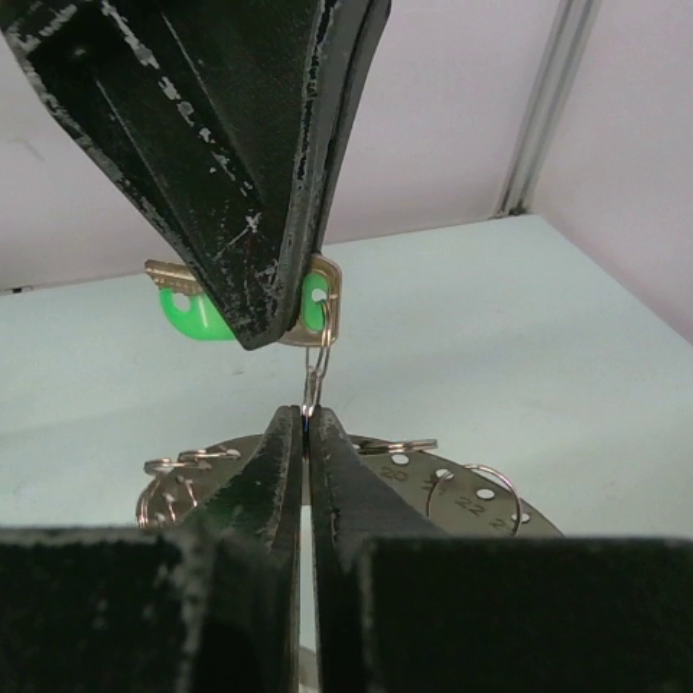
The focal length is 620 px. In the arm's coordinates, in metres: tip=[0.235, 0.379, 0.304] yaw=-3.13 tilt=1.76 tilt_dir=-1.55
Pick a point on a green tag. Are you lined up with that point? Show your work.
Green tag: pixel (191, 315)
Where the gripper would land if lowered straight down: below the image
Offset right in the image ~ -0.030 m
Offset up in the image ~ 0.023 m
Image right, in the arm's axes = (cos(yaw), sin(yaw)) = (cos(-3.13), sin(-3.13)) = (-1.000, -0.012)
Image up, in the arm's axes = (-sin(yaw), cos(yaw)) = (0.012, -1.000)
Move = offset right * image right + offset up * image up = -0.030 * (-1.000, -0.012) + 0.023 * (0.012, -1.000) = (0.030, -0.023) m
New position = tip + move = (0.235, 0.379) + (0.030, -0.023) = (0.265, 0.356) m
Length of the move = sqrt(0.030**2 + (-0.023)**2) = 0.038 m
Lined up (within 0.02 m)? 0.038 >= 0.02, so no
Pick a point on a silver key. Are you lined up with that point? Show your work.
Silver key: pixel (327, 305)
Where the gripper would land if lowered straight down: below the image
Offset right in the image ~ 0.003 m
Offset up in the image ~ 0.016 m
Image right, in the arm's axes = (cos(yaw), sin(yaw)) = (cos(-3.13), sin(-3.13)) = (-1.000, -0.012)
Image up, in the arm's axes = (-sin(yaw), cos(yaw)) = (0.012, -1.000)
Move = offset right * image right + offset up * image up = 0.003 * (-1.000, -0.012) + 0.016 * (0.012, -1.000) = (-0.003, -0.016) m
New position = tip + move = (0.235, 0.379) + (-0.003, -0.016) = (0.232, 0.363) m
Length of the move = sqrt((-0.003)**2 + (-0.016)**2) = 0.016 m
Lined up (within 0.02 m)? 0.016 < 0.02, so yes
